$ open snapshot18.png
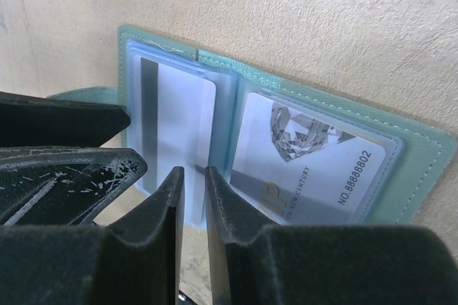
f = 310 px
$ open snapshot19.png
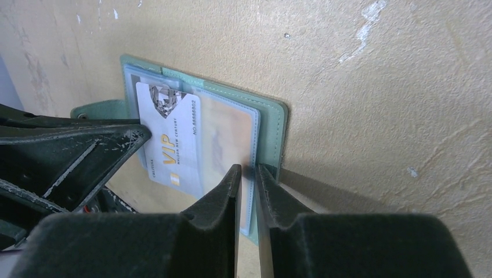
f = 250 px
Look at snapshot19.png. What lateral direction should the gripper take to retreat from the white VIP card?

right

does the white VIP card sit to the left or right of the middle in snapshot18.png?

right

